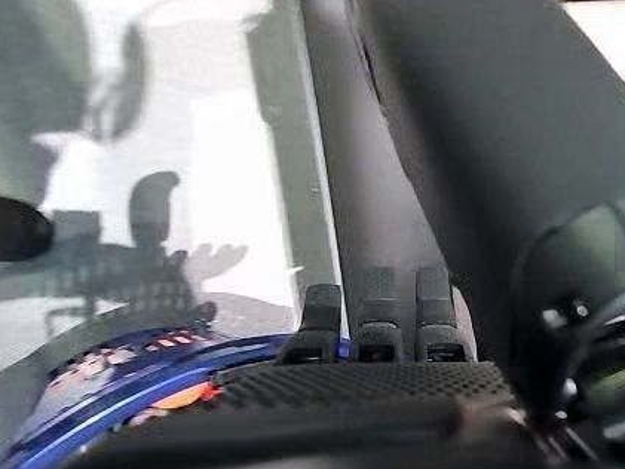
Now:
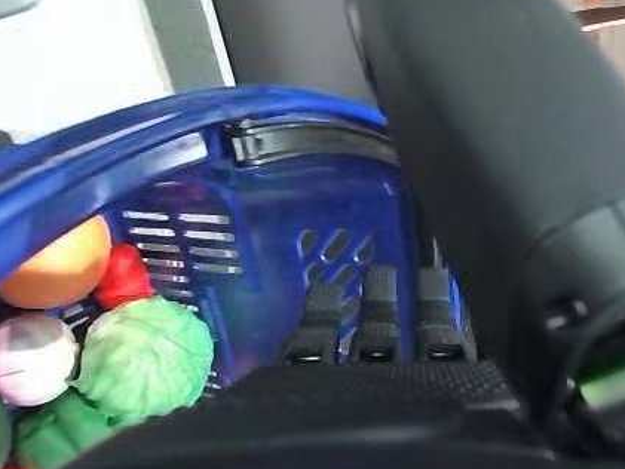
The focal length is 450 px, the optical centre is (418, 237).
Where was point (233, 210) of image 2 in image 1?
hidden
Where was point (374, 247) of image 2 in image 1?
hidden
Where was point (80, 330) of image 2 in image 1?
hidden
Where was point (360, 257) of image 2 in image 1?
hidden
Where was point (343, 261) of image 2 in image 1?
hidden
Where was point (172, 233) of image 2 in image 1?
hidden
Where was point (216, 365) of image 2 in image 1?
out of view
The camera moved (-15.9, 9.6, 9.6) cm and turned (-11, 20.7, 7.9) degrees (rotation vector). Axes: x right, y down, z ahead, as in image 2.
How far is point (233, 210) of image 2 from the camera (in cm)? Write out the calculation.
Same point in image 1: hidden, so can't triangulate
Depth by eye ≈ 33.9 cm
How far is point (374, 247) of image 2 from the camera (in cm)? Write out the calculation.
Same point in image 1: hidden, so can't triangulate
Depth by eye ≈ 31.2 cm
